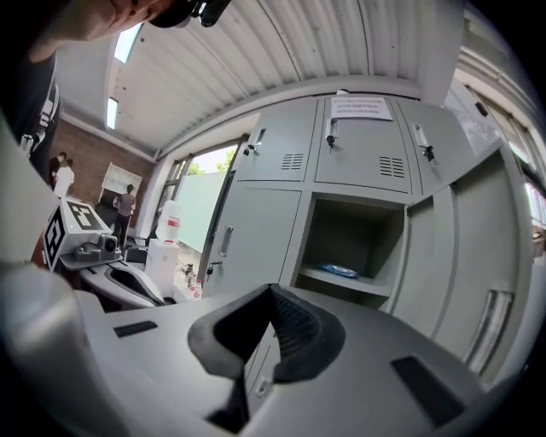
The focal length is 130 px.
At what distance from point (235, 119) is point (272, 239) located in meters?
1.86

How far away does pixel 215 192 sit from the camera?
5.646 ft

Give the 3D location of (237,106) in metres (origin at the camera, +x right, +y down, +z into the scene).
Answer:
(-0.473, -1.511, 1.354)

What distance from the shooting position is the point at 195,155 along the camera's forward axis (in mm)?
2381

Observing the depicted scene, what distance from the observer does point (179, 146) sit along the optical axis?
227.9 centimetres

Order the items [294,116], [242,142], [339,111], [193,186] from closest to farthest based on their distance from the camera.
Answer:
[339,111], [294,116], [242,142], [193,186]

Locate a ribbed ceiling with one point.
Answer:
[256, 60]

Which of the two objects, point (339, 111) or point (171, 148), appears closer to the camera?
point (339, 111)

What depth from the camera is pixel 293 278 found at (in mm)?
312

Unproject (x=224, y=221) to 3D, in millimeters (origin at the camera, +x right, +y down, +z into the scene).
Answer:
(-177, 6, 453)

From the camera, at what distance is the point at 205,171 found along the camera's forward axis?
6.681ft

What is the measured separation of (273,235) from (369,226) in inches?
21.06

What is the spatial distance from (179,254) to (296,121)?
2359mm

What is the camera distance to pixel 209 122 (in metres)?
1.62

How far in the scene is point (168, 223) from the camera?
1.15m

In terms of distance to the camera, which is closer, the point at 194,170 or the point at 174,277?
the point at 174,277

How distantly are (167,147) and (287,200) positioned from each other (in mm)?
4020

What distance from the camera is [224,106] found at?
1512 mm
